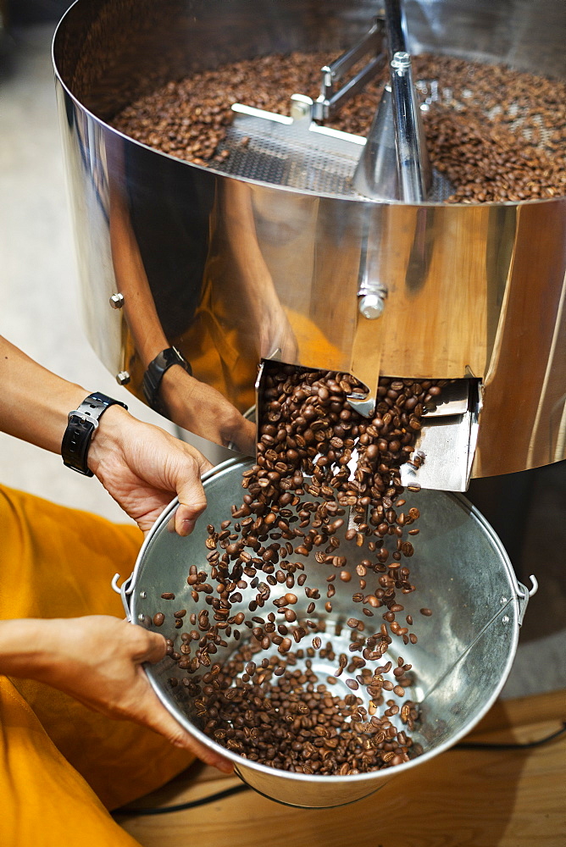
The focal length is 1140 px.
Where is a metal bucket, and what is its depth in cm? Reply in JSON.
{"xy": [436, 656], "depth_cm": 93.8}
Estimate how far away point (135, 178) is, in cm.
77.2
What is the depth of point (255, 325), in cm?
78.7
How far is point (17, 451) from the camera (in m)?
1.310
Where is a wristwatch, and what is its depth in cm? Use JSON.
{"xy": [84, 430], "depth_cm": 90.3}
